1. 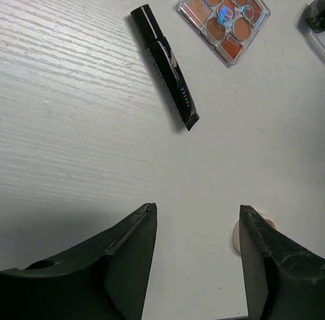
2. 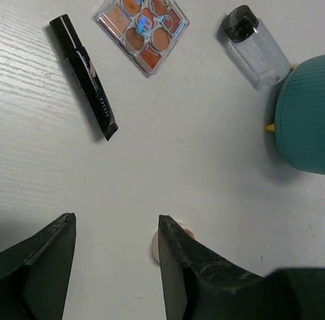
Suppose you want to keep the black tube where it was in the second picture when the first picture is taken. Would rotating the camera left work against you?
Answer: yes
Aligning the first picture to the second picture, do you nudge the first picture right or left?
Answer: left
